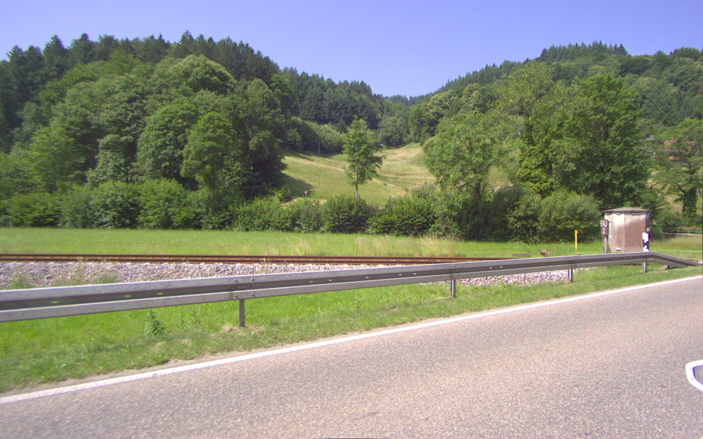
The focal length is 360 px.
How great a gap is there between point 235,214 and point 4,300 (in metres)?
36.8

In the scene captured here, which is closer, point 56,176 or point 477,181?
point 477,181

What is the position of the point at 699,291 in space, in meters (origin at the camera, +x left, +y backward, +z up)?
(-7.50, -7.82, -1.44)

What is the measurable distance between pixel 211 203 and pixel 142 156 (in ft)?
136

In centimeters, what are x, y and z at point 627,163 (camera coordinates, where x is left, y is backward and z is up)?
(-2923, -3859, 602)

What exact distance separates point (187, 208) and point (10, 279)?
35.7m

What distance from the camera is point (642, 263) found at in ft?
38.9

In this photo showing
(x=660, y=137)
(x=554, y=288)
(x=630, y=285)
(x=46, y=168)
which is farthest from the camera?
(x=660, y=137)

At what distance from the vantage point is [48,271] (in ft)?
39.0

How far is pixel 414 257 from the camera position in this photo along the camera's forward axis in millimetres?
15468

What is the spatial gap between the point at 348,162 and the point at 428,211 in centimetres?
1012

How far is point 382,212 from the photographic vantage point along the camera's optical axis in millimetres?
39754

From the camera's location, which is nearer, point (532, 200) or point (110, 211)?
point (532, 200)

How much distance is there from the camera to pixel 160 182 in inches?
1812

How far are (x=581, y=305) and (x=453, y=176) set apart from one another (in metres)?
27.8

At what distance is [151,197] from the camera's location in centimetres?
4498

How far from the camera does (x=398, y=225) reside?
38.7m

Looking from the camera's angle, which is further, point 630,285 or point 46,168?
point 46,168

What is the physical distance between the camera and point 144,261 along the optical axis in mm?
12976

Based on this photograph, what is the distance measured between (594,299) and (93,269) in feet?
44.5

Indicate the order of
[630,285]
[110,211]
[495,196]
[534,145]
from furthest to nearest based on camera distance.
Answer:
[110,211], [534,145], [495,196], [630,285]

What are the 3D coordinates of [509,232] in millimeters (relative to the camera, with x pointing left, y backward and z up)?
(-15103, -34974, -913)

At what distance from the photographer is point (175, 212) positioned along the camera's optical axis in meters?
44.4
